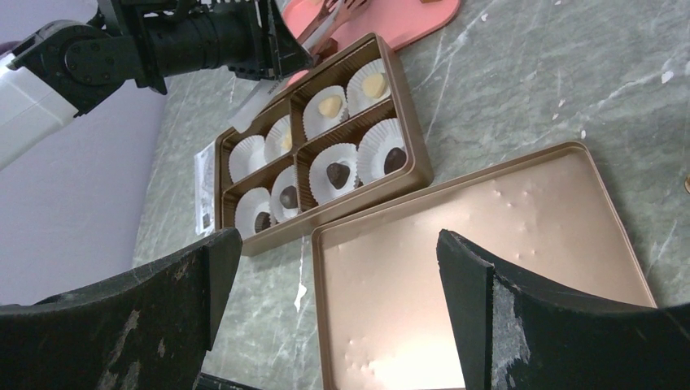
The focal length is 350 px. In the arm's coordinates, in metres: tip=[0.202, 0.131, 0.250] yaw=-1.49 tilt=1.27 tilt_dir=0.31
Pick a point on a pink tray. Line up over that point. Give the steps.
Pink tray: at (403, 20)
Going straight down, the gripper lands at: (497, 279)
Offset right in the picture ≈ -0.075 m
Offset up in the picture ≈ 0.350 m
Picture right, in the arm's axes = (cos(yaw), sin(yaw)) = (cos(-1.49), sin(-1.49)) = (0.081, -0.997)
Picture up, in the arm's axes = (-sin(yaw), cos(yaw)) = (0.997, 0.081)
Move = offset right × picture right + offset up × picture up = -0.075 × (0.081, -0.997) + 0.350 × (0.997, 0.081) = (0.343, 0.103) m
Target = tip + move = (0.202, 0.131) + (0.343, 0.103) = (0.545, 0.234) m
Length of the move = √(0.343² + 0.103²) = 0.358 m
Lined up to begin with (within 0.02 m)? 0.358 ≥ 0.02, so no
